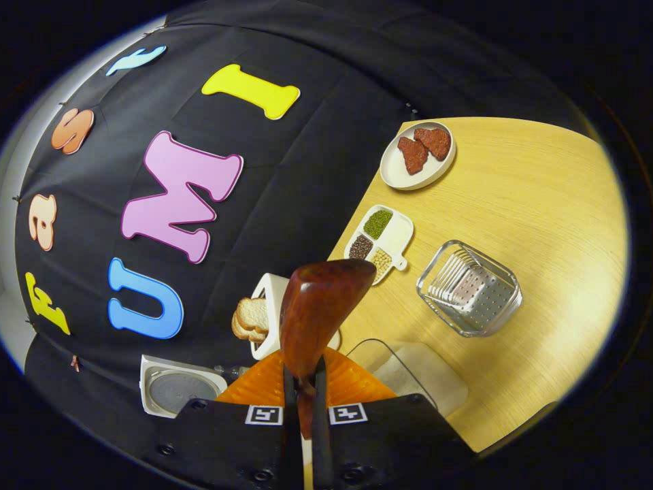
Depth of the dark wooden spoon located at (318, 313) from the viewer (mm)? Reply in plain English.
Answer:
The dark wooden spoon located at (318, 313) appears at a camera distance of 74mm.
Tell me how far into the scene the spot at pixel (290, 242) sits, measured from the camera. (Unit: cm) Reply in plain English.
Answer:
Relative to the camera, the spot at pixel (290, 242) sits at a depth of 62.6cm.
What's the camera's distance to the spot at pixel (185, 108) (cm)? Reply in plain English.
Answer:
The estimated depth of the spot at pixel (185, 108) from the camera is 40.0cm.
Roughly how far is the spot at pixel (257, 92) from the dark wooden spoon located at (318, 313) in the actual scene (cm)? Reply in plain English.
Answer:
The distance separating the spot at pixel (257, 92) and the dark wooden spoon located at (318, 313) is roughly 67.3cm.
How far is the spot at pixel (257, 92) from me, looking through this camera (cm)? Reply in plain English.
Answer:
In this image, the depth of the spot at pixel (257, 92) is roughly 45.1cm.
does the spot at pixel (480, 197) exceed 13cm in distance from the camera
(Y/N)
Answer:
Y
